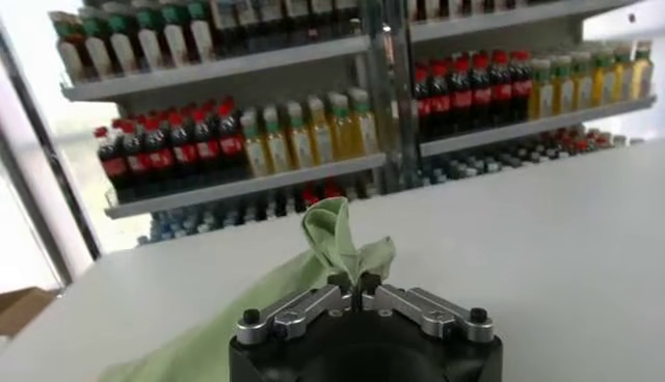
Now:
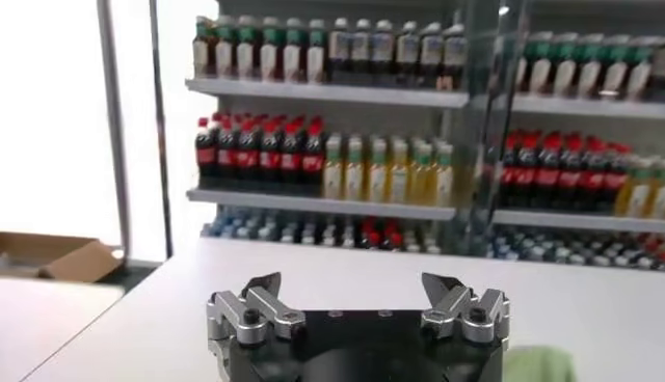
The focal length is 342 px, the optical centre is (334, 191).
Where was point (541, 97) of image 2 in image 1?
[439, 21]
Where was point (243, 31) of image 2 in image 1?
[113, 21]
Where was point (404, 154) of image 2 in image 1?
[321, 112]
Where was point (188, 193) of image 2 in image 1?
[108, 212]
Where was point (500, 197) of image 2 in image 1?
[422, 131]
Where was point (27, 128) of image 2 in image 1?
out of view
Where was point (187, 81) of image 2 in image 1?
[66, 91]
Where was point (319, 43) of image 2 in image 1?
[201, 15]
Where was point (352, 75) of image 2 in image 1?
[246, 42]
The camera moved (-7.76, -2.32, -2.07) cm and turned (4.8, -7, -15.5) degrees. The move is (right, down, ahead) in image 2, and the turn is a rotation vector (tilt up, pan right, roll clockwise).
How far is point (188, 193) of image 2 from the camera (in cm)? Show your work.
Match in image 1: (108, 212)
Lens distortion: small
Corrected for the turn = (108, 212) rotated by (-4.8, 7, 15.5) degrees = (162, 186)
Parallax in x = 162 - 188 = -26 px
Pixels from centre = 162 - 334 = -172 px
Depth = (focal length × move right - pixels from centre × move ahead) / parallax = (342 × (-7.76) - (-172) × (-2.07)) / (-26) = (-2653.92 - 356.04) / (-26) = -3009.96 / (-26) = 115.8 cm
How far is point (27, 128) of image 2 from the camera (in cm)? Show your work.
Match in image 1: out of view, so can't triangulate
Depth by eye ≈ 176.7 cm
